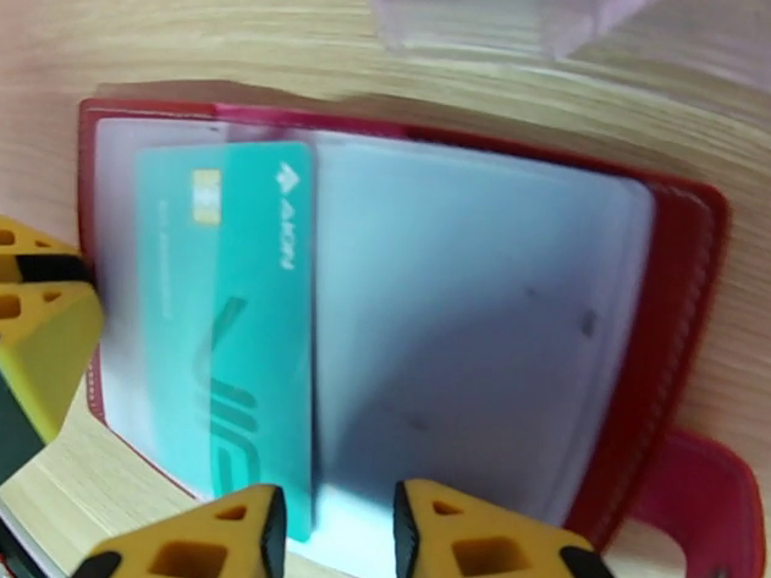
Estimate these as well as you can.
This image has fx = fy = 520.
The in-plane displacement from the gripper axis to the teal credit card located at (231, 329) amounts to 2.3 cm left and 2.1 cm up.
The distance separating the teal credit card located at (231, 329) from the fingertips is 4.3 cm.
